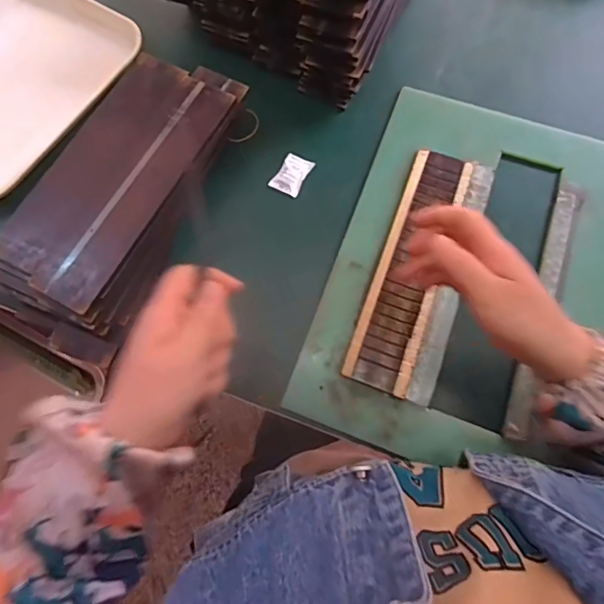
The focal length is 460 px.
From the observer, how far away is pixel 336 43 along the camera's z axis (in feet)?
1.497

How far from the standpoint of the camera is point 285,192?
507mm

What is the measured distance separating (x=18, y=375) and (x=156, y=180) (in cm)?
51.5

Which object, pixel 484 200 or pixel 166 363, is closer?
pixel 166 363

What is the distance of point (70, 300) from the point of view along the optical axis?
1.339 ft

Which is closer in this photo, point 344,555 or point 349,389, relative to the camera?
point 344,555

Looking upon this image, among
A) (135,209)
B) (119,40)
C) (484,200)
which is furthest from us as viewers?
(119,40)

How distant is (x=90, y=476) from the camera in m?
0.258

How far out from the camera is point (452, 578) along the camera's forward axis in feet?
0.795

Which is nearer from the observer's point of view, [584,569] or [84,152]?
[584,569]

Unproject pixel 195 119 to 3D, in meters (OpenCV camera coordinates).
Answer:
(-0.111, -0.192, 0.461)

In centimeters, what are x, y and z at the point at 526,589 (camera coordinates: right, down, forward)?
(10.6, 13.4, 23.0)

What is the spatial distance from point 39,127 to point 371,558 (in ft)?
1.857

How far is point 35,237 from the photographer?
1.434 feet

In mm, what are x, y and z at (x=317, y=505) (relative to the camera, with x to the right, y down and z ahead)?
(9, 116, 277)

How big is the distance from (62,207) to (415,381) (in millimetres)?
384

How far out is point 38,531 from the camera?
272 millimetres

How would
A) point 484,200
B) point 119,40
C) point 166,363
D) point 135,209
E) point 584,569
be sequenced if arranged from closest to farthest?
point 584,569
point 166,363
point 135,209
point 484,200
point 119,40

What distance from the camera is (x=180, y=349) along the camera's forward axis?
28.5 cm

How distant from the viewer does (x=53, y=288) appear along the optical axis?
16.21 inches

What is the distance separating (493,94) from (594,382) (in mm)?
378

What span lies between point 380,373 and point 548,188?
277 millimetres

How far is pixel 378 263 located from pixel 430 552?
277mm
